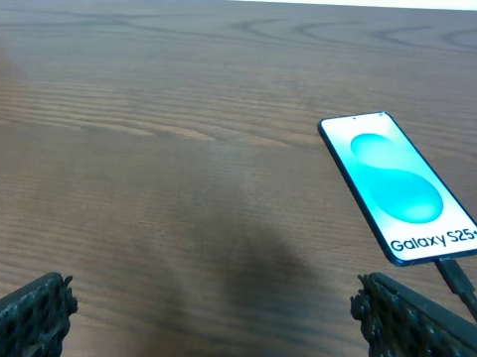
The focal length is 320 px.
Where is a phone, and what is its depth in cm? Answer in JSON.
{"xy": [424, 228], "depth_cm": 23.9}
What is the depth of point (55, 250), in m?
0.241
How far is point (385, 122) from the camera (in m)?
0.317
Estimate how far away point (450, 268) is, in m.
0.222
